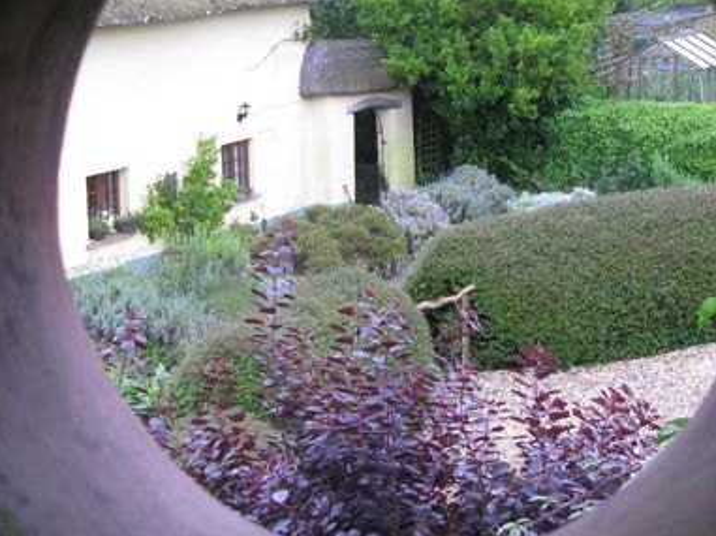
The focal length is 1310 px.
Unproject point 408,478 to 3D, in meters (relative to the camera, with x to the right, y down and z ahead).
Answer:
(0.18, 0.72, 4.54)

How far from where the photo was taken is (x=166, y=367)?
9.11 metres

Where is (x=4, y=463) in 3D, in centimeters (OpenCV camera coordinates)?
(-42, 23, 160)

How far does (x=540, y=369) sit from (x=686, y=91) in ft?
51.5

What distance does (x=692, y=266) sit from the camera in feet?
35.1

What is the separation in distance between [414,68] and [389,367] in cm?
1207

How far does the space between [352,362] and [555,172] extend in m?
12.5

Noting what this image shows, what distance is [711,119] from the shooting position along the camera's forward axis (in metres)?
15.9

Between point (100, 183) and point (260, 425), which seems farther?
point (100, 183)

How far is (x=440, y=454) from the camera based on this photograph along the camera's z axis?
4693 mm

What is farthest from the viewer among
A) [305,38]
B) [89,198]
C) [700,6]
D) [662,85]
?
[700,6]

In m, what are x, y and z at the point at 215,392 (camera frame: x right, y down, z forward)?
(-0.60, 0.52, 5.59)

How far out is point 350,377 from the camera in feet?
16.6

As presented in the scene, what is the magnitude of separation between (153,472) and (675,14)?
2241cm

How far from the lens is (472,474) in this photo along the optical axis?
4.62 m

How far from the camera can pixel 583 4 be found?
55.0ft

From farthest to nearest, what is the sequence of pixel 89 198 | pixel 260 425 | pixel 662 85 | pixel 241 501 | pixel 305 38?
1. pixel 662 85
2. pixel 305 38
3. pixel 89 198
4. pixel 260 425
5. pixel 241 501

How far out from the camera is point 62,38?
73.0 inches

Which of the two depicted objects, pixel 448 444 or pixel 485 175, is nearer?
pixel 448 444

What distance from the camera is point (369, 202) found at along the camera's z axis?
17489 millimetres

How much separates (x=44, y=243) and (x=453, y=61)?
49.1 ft

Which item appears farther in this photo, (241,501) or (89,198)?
(89,198)

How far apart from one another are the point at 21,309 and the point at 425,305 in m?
7.18
